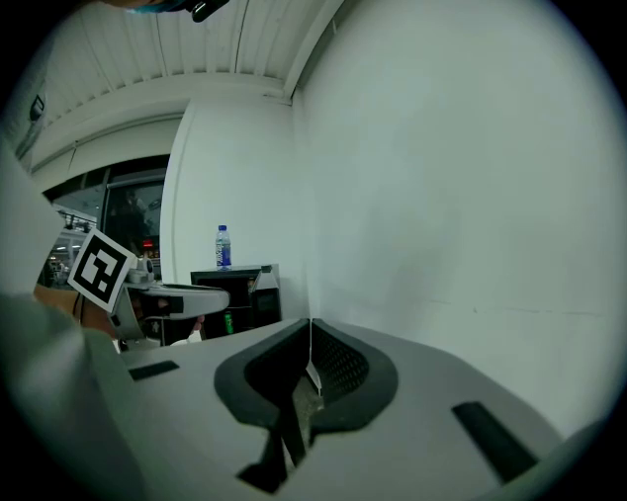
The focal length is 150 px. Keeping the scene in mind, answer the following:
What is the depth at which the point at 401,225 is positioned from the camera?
450mm

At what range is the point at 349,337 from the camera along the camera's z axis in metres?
0.074

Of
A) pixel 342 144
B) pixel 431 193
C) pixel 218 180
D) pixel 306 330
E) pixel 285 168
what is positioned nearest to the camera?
pixel 306 330

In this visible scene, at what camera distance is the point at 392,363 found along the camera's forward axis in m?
0.050

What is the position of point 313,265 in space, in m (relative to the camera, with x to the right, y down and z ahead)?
(0.003, 0.104, 1.037)

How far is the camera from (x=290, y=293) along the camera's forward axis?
42.62 inches

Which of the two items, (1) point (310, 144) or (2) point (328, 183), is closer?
(2) point (328, 183)

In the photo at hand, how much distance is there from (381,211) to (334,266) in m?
0.409

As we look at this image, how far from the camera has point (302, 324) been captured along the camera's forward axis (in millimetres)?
96

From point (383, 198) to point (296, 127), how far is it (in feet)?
3.605

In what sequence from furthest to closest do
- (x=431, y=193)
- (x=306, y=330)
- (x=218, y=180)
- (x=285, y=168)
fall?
(x=285, y=168) → (x=218, y=180) → (x=431, y=193) → (x=306, y=330)

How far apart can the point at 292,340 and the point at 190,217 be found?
45.65 inches

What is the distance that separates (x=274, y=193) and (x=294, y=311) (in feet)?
3.006

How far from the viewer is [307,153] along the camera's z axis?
3.452 ft

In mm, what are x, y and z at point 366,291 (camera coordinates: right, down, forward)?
(229, 177, 617)

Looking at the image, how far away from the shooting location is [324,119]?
77.5 cm

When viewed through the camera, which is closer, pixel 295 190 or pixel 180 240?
pixel 180 240

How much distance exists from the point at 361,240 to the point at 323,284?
17.22 inches

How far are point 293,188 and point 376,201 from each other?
78.4 cm

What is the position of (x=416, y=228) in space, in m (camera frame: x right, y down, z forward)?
(0.316, -0.066, 0.401)

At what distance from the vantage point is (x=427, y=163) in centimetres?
33.3

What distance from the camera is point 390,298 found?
19.98 inches

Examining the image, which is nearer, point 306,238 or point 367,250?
point 367,250
